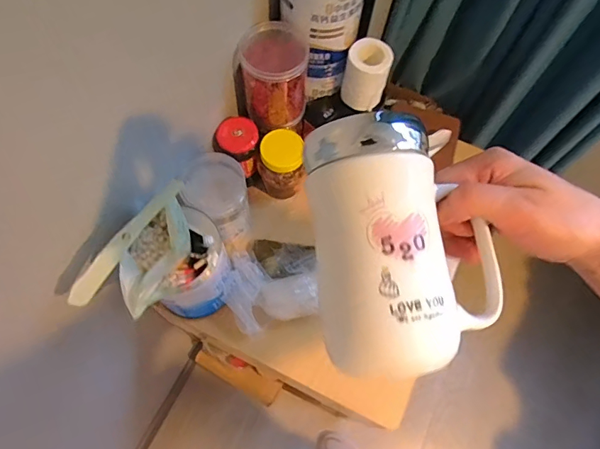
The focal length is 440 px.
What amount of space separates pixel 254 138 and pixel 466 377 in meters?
1.03

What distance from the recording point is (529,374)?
1.31 m

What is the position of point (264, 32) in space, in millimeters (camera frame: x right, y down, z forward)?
(-53, -283, 644)

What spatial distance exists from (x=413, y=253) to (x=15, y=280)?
0.91 m

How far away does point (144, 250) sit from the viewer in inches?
19.84

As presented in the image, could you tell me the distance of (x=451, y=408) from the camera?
4.234 feet

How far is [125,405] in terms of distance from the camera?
1131mm

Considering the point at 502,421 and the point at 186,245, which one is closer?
the point at 186,245

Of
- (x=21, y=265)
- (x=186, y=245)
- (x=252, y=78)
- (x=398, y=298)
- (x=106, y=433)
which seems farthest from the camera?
(x=106, y=433)

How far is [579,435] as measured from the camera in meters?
1.26

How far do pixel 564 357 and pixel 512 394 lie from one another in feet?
0.62

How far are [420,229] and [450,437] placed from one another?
4.133 feet

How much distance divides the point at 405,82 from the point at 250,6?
648mm

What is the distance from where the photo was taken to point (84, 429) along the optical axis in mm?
1058

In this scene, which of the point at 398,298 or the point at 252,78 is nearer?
the point at 398,298

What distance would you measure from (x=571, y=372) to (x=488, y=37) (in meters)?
1.00

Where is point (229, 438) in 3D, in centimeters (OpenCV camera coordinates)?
(-19.4, 58.6, 119.7)

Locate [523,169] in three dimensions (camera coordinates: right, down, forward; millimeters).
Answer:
(126, -31, 246)

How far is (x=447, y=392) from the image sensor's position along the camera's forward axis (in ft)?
4.26

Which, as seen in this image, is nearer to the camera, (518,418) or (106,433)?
(106,433)

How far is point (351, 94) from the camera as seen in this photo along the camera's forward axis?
727 millimetres

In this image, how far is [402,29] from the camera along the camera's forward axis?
2.945ft

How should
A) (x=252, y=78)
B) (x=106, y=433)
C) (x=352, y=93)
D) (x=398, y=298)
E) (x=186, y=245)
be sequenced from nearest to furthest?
1. (x=398, y=298)
2. (x=186, y=245)
3. (x=252, y=78)
4. (x=352, y=93)
5. (x=106, y=433)
